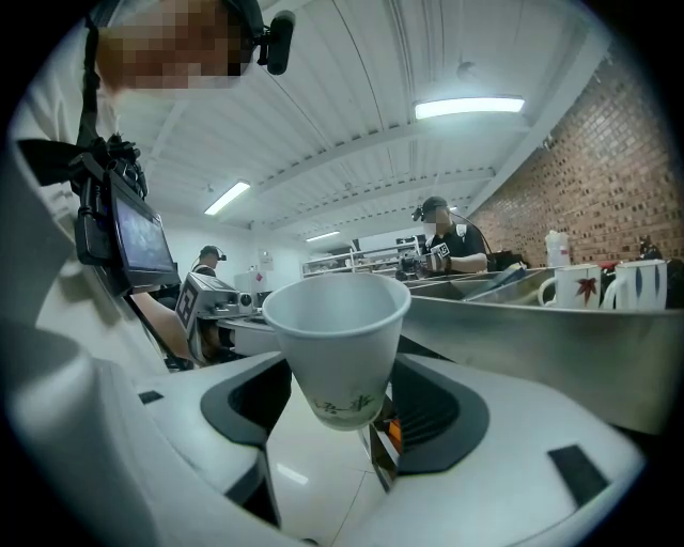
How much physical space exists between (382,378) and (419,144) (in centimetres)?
257.1

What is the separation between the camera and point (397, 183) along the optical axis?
2.696 m

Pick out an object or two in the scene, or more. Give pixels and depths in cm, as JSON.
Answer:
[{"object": "paper cup", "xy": [337, 343], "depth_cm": 5.5}]

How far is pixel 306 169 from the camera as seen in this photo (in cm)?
198.3

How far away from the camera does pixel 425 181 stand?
2494mm

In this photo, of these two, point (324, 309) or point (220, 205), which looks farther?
point (220, 205)

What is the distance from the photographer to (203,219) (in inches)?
103.20

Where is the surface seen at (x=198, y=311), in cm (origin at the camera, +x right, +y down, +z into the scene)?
(-18.2, 4.9, 16.2)

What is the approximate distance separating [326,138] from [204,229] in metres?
2.898

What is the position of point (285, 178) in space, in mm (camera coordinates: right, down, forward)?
(-830, -1399, 2133)

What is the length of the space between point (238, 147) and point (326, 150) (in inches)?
43.35

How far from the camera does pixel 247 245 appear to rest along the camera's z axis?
3.530 metres

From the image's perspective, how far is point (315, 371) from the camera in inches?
2.53

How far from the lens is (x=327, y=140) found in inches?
64.64

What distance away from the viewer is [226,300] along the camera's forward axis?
8.28 inches

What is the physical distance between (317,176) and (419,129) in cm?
158.7

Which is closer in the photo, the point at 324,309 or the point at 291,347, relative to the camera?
the point at 291,347

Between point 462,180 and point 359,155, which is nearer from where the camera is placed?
point 359,155
